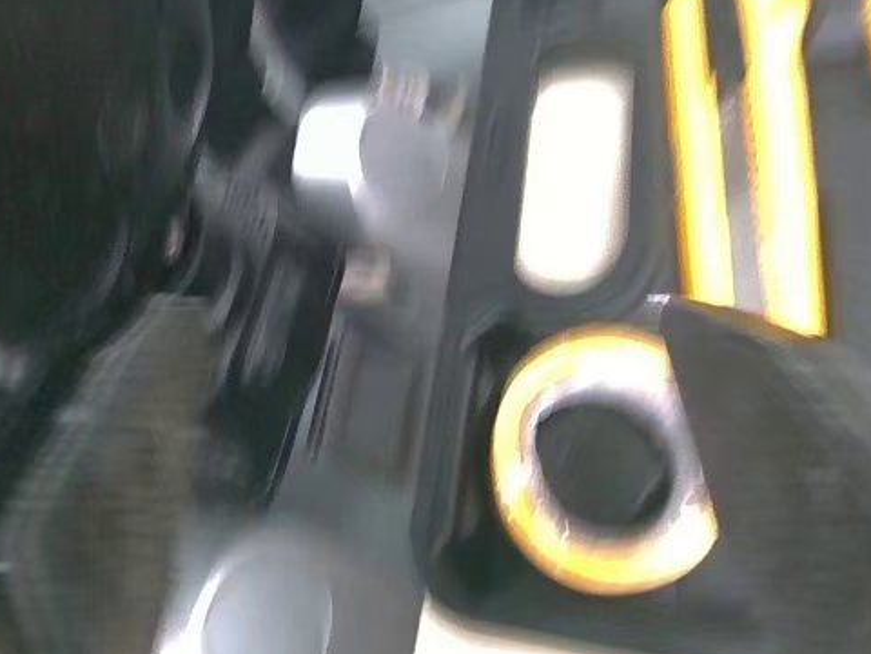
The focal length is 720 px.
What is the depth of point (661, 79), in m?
0.198
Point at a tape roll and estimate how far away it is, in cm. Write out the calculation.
Location: (610, 367)
Edges: (554, 338), (631, 592)
Size in the image = √((631 - 554)² + (592 - 338)²) = 265 px
Actual size ≈ 5.5 cm
Depth = focal length × actual size / size in the image = 720 × 5.5 / 265 = 14.9 cm
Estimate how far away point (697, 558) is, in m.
0.139
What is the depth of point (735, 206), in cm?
17.0
